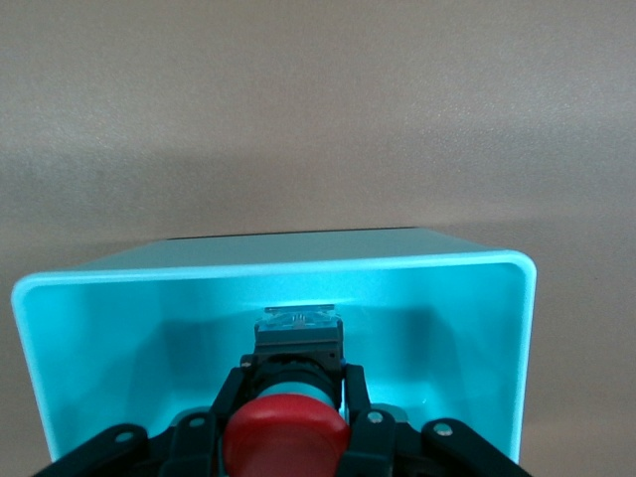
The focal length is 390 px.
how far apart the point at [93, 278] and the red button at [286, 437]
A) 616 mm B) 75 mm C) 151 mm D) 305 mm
B
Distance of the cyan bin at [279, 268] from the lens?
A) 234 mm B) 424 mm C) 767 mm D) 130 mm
D
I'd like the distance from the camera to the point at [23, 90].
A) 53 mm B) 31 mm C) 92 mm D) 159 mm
D
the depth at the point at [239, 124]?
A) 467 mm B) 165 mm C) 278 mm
B
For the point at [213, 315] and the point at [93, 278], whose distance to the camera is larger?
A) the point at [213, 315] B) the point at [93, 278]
A
